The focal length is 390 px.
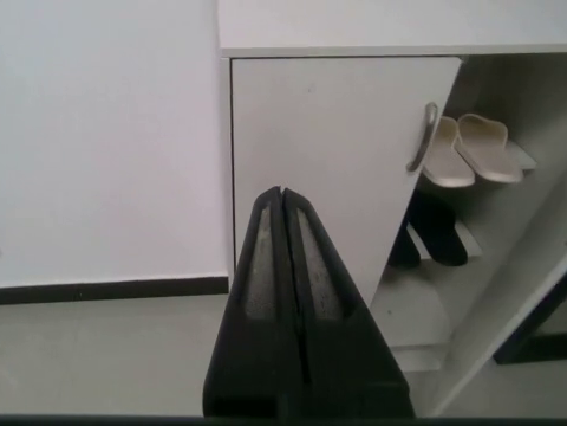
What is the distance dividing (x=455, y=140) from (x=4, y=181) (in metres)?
0.763

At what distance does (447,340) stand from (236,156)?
0.625 meters

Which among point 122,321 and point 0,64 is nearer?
point 0,64

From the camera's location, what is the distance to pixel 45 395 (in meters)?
0.751

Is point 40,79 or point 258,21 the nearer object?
point 258,21

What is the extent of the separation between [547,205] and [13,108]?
81.4 centimetres

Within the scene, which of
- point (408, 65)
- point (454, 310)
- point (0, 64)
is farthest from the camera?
point (454, 310)

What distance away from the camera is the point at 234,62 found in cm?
34.0

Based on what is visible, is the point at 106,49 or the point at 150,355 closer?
the point at 106,49

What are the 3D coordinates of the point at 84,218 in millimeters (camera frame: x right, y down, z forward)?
(-403, 10, 750)

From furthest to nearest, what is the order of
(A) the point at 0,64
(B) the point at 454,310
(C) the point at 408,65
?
(B) the point at 454,310
(A) the point at 0,64
(C) the point at 408,65

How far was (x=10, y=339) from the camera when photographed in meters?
0.824

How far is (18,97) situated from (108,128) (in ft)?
0.454

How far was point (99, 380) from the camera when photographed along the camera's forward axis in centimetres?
78.5

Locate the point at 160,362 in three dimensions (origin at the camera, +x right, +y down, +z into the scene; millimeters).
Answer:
(-272, 328, 825)

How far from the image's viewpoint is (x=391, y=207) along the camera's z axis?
0.498m

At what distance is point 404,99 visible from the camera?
0.398m

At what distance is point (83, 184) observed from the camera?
2.285 ft

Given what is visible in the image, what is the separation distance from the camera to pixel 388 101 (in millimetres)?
395

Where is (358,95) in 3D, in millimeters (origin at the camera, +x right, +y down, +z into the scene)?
(71, -114, 385)

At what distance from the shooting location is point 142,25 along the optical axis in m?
0.544

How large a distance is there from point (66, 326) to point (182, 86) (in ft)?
2.069

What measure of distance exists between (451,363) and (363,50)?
0.710 m
